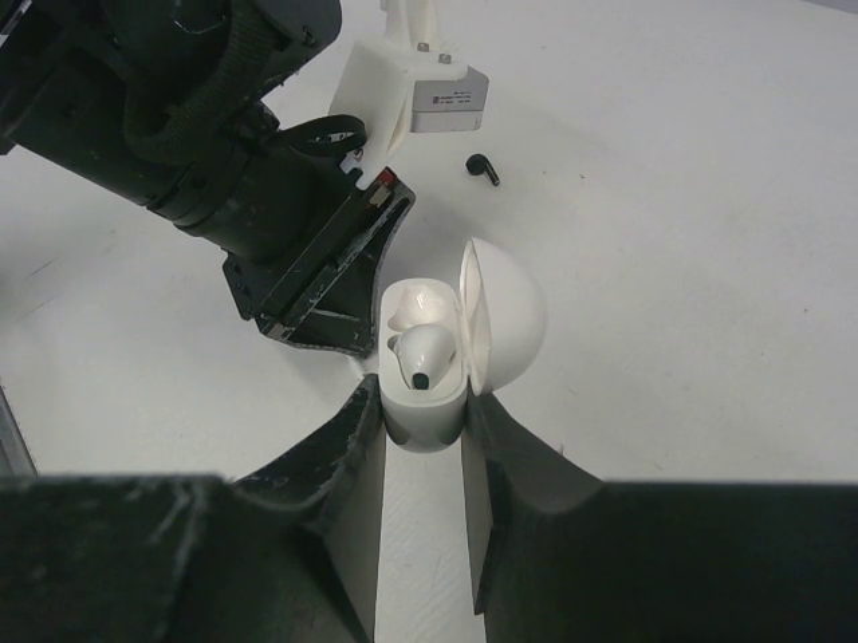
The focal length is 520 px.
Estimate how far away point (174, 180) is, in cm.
19.6
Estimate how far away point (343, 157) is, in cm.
23.8
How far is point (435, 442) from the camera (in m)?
0.122
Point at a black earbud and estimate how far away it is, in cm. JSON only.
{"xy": [477, 166], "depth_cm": 40.3}
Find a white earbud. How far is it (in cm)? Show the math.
Position in the image: (424, 348)
Edge pixels: (397, 356), (453, 356)
Apparent span = 453 - 397 = 56 px
Real span ≈ 1.3 cm
Depth = focal length × real span / apparent span = 520 × 1.3 / 56 = 12.1 cm
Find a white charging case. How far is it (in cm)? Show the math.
Position in the image: (496, 320)
Edge pixels: (383, 403), (519, 265)
Apparent span = √((519 - 383)² + (403 - 265)²) = 194 px
Real span ≈ 4.4 cm
Depth = focal length × real span / apparent span = 520 × 4.4 / 194 = 11.8 cm
